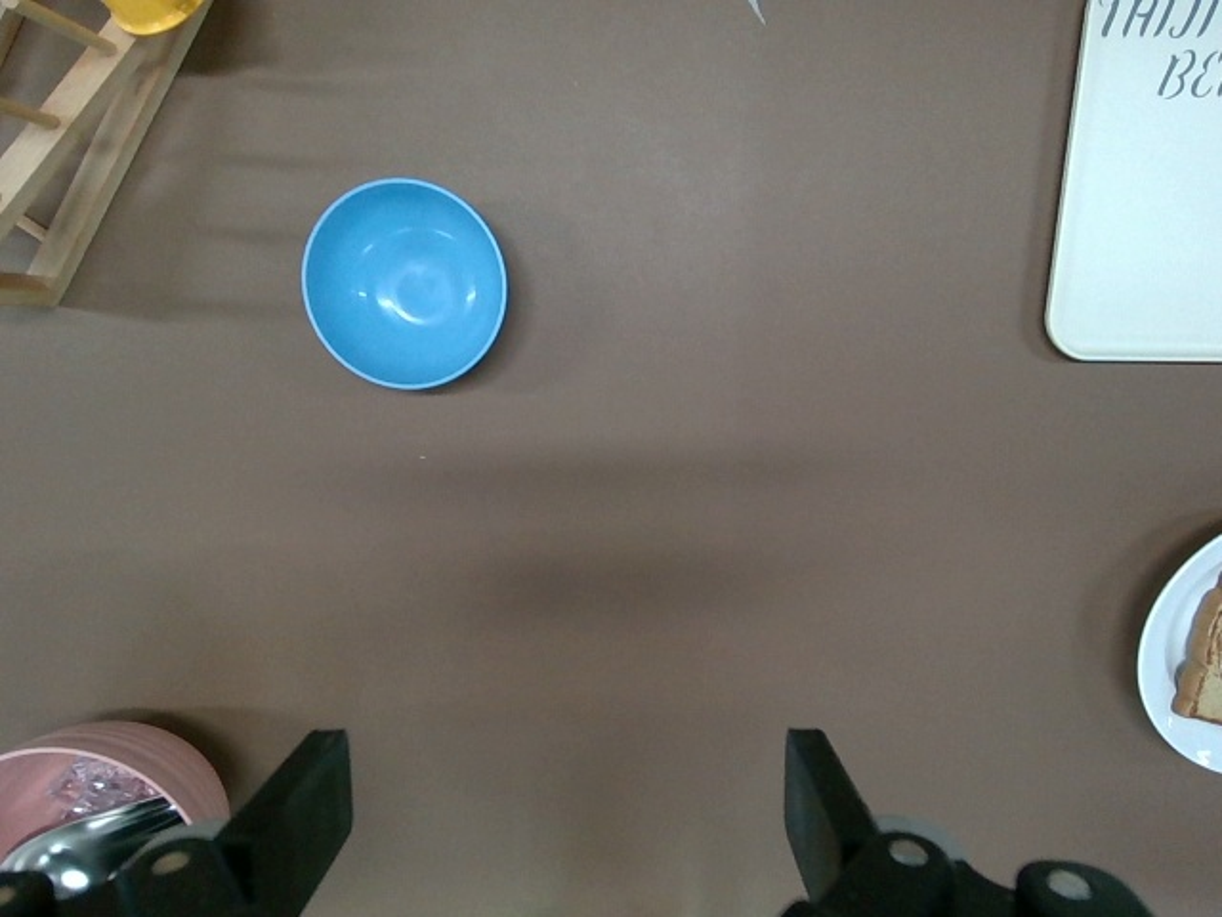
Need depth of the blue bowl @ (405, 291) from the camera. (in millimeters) The depth is 523 mm.
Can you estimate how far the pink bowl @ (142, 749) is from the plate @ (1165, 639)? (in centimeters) I get 78.6 cm.
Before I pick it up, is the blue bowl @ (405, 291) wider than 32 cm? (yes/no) no
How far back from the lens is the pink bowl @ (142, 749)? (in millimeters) Maybe 551 mm.
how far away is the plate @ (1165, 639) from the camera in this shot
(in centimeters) The plate @ (1165, 639) sits about 56.8 cm away.
